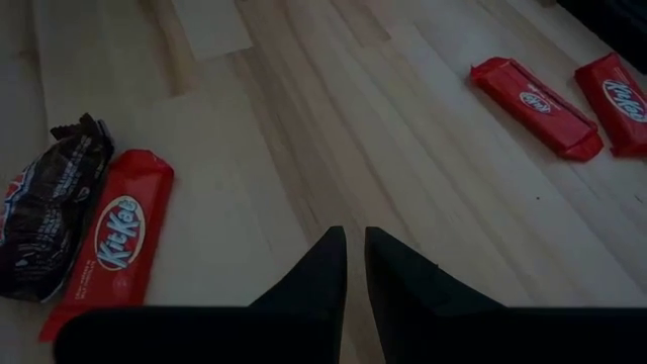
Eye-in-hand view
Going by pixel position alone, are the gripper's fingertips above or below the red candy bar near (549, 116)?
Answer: Below
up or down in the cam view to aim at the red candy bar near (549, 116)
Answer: Up
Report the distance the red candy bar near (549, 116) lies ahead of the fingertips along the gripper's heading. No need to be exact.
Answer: Around 11 centimeters
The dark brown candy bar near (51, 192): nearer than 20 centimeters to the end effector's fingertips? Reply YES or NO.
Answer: YES
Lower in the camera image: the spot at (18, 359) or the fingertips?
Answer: The spot at (18, 359)
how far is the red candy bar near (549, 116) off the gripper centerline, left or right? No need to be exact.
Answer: Right 13 centimeters
